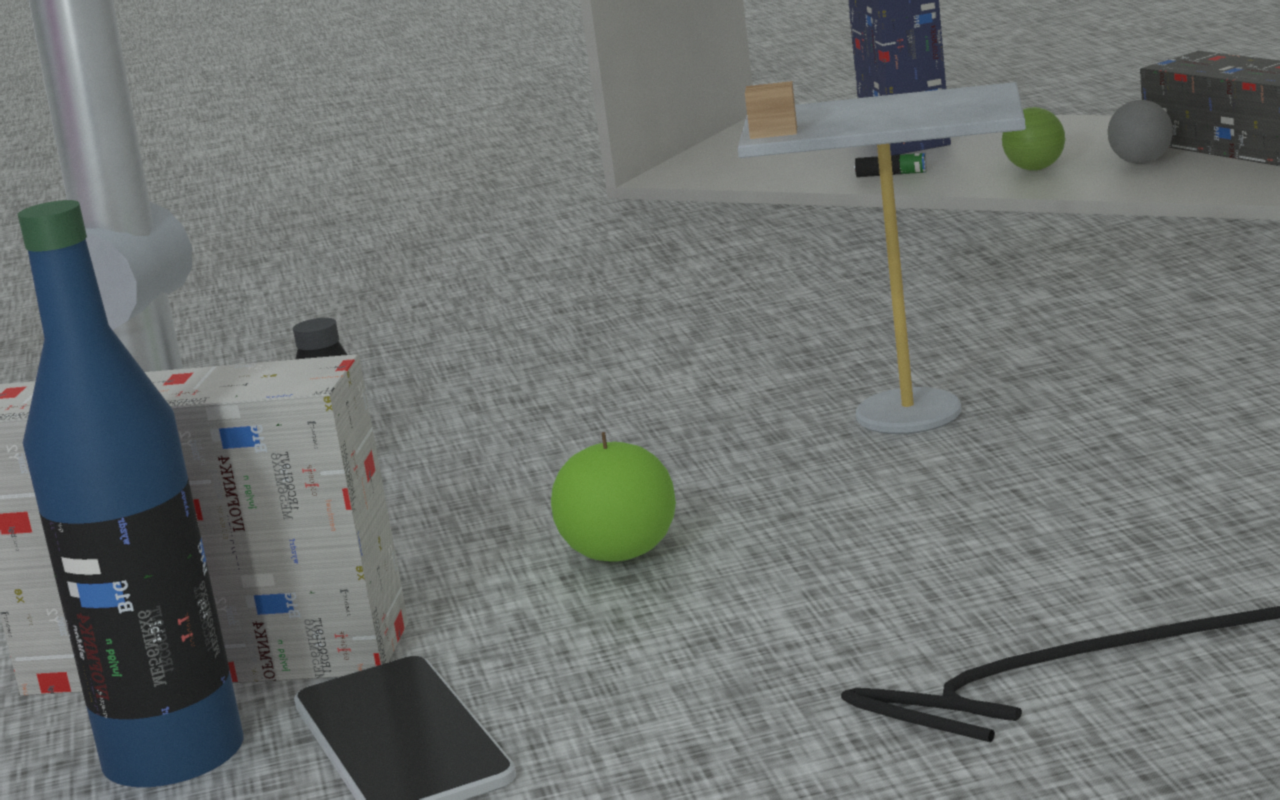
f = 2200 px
<question>Is the spot at pixel (923, 720) nearer to the camera than the block near (771, 110), or the other way round?</question>
<answer>the spot at pixel (923, 720)</answer>
<question>Report the depth value at the phone near (403, 735). Answer in meters.</question>
<answer>approximately 1.14 m</answer>
<question>I'd like to know the distance between the block near (771, 110) and the phone near (403, 735). Answer in meters.</question>
<answer>approximately 0.49 m</answer>
<question>Quick one: depth of the bottle near (121, 530), in meters?</question>
<answer>approximately 1.09 m</answer>
<question>Work out how far the spot at pixel (654, 12) is from the camera's viewpoint. Answer in meters.</question>
<answer>approximately 2.17 m</answer>
<question>please estimate depth for the spot at pixel (5, 646)
Answer in meters.</question>
<answer>approximately 1.33 m</answer>
<question>Which is more close to camera, the spot at pixel (1153, 632) or the spot at pixel (11, 225)?</question>
<answer>the spot at pixel (1153, 632)</answer>
